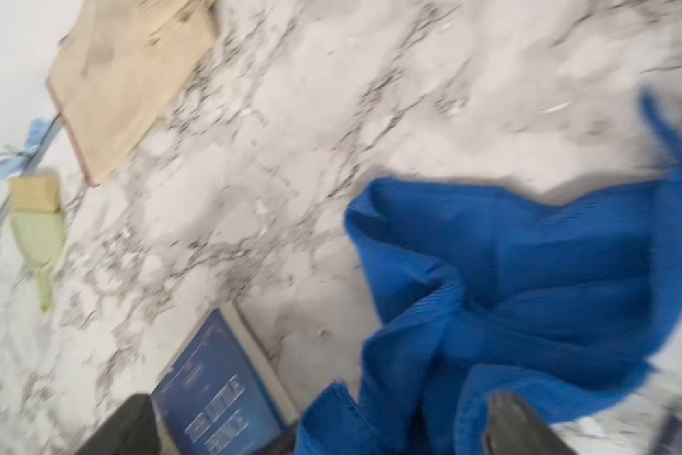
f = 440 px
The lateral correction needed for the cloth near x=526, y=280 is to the right.
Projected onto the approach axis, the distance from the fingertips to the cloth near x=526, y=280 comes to 4.2 inches.
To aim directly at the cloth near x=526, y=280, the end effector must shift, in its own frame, down.
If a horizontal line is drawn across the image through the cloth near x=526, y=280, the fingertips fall below it.
